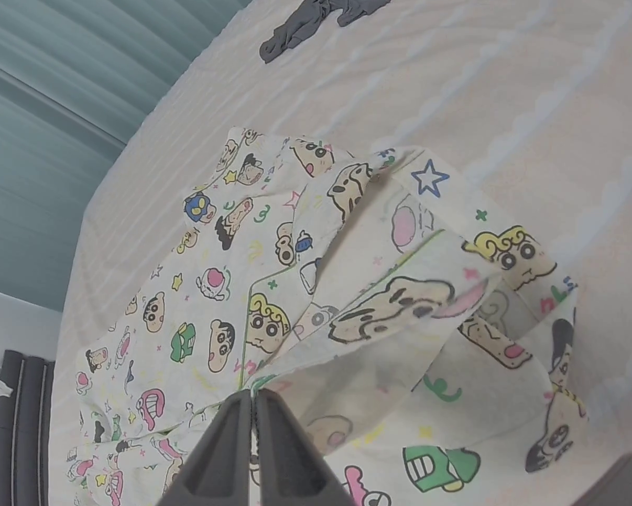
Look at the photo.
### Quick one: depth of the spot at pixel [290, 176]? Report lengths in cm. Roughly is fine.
Looking through the camera, the spot at pixel [290, 176] is about 26 cm away.

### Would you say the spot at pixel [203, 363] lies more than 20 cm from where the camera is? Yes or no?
yes

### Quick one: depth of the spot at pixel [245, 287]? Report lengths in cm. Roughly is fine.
The spot at pixel [245, 287] lies at roughly 25 cm from the camera.

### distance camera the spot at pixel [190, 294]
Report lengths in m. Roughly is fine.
The spot at pixel [190, 294] sits 0.29 m from the camera.

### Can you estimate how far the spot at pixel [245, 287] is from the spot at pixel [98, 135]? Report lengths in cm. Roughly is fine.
Between the spot at pixel [98, 135] and the spot at pixel [245, 287], the distance is 152 cm.

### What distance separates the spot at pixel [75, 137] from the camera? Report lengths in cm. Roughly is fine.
The spot at pixel [75, 137] lies at roughly 101 cm from the camera.

